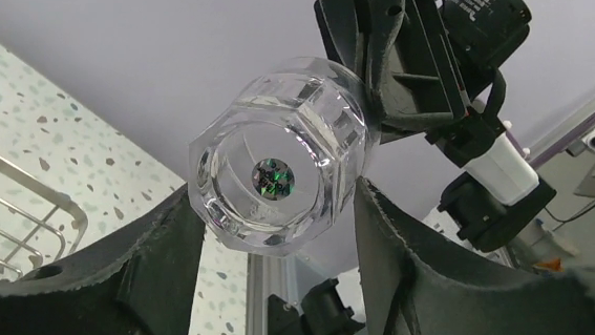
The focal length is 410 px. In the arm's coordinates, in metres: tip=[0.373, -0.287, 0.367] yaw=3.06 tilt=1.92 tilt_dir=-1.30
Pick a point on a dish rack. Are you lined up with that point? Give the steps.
Dish rack: at (7, 253)
Where the gripper would land if lowered vertically: (282, 183)
Error right in the image ≈ -0.073 m
Error up in the image ≈ 0.227 m, after correcting for the viewing angle (in raw pixels, the point is below the landing spot)
Image right, in the arm's axes = (cos(yaw), sin(yaw)) = (cos(3.06), sin(3.06)) = (-0.997, 0.082)
Image up, in the arm's axes = (-sin(yaw), cos(yaw)) = (-0.082, -0.997)
Move = error right × image right + error up × image up = -0.073 × (-0.997, 0.082) + 0.227 × (-0.082, -0.997) = (0.054, -0.232) m
Target = tip + move = (0.373, -0.287) + (0.054, -0.232) = (0.427, -0.519) m
Length of the move = √(0.054² + (-0.232)²) = 0.238 m
Lined up (within 0.02 m)? 0.238 ≥ 0.02, so no
